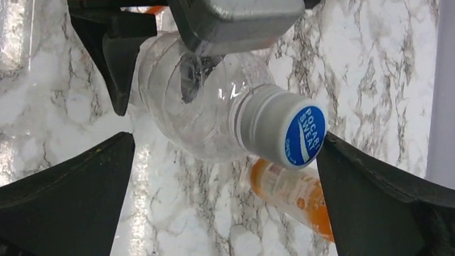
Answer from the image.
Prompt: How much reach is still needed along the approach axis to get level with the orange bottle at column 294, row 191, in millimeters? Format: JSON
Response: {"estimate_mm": 65}

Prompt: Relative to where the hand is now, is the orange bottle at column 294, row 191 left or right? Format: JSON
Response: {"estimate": "right"}

